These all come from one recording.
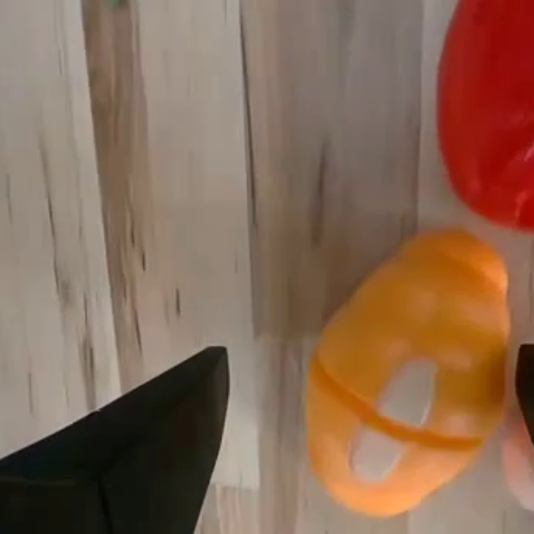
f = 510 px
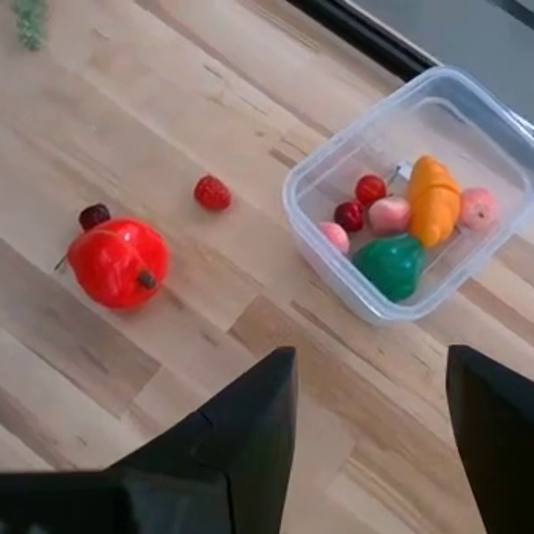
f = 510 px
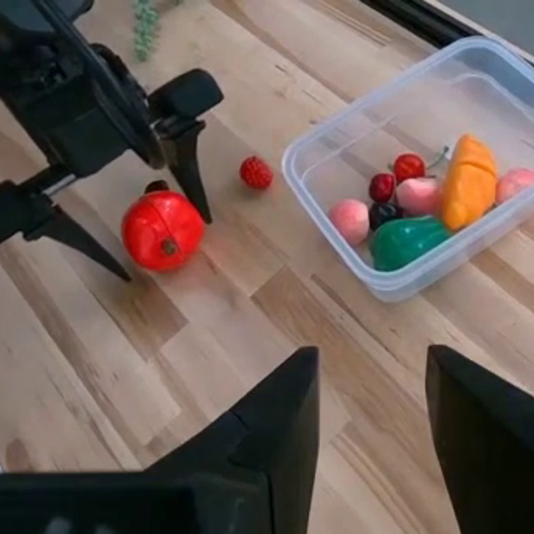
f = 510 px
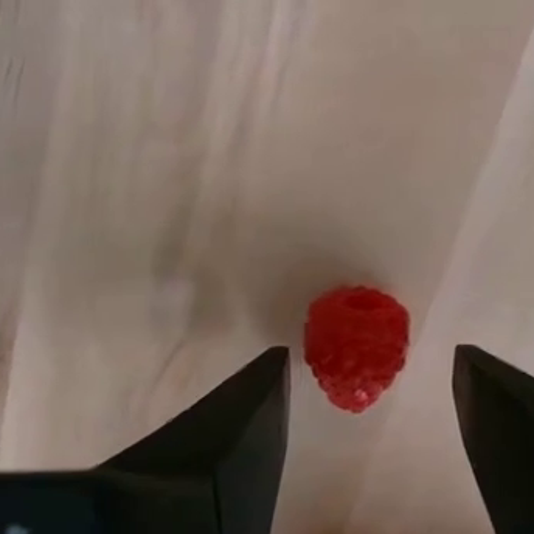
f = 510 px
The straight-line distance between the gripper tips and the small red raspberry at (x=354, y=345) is 0.007 metres.
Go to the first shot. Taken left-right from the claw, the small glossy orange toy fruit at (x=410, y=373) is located 0.005 metres right.
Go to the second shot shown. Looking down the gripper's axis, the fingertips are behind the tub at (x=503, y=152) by 0.285 metres.
